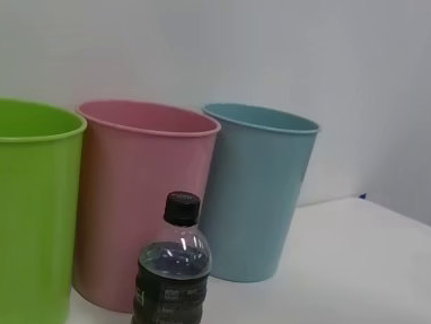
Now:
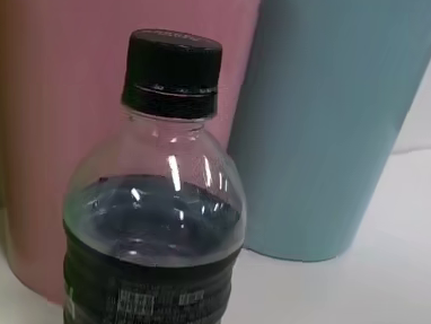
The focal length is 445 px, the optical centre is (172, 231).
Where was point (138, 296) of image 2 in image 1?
[172, 291]
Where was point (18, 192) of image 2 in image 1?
[90, 250]
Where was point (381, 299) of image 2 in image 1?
[293, 301]
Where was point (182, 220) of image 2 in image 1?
[187, 262]
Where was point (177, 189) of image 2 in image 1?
[184, 249]
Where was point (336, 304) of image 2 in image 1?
[266, 305]
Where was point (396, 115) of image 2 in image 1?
[292, 196]
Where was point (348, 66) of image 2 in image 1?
[261, 174]
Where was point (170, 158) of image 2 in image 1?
[182, 239]
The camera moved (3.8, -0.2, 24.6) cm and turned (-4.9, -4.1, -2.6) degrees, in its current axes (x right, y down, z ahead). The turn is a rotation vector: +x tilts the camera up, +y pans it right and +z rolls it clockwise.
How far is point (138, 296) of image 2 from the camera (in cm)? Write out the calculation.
In image 1: (172, 291)
Lens distortion: small
Without the rotation = (172, 291) rotated by (4.9, 4.1, 2.6) degrees = (202, 253)
Disparity in x = 202 - 138 = 64 px
Pixels from centre = 202 - 172 = 30 px
Depth = (focal length * move right - pixels from centre * move ahead) / disparity = (445 * 3.8 - 30 * 24.6) / 64 = (1691 - 738) / 64 = 953 / 64 = 14.9 cm
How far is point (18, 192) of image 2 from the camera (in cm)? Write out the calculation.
In image 1: (90, 250)
Lens distortion: small
Without the rotation = (90, 250) rotated by (4.9, 4.1, 2.6) degrees = (123, 209)
Disparity in x = 123 - 18 = 105 px
Pixels from centre = 123 - 172 = -49 px
Depth = (focal length * move right - pixels from centre * move ahead) / disparity = (445 * 3.8 - (-49) * 24.6) / 105 = (1691 - (-1205.4)) / 105 = 2896.4 / 105 = 27.6 cm
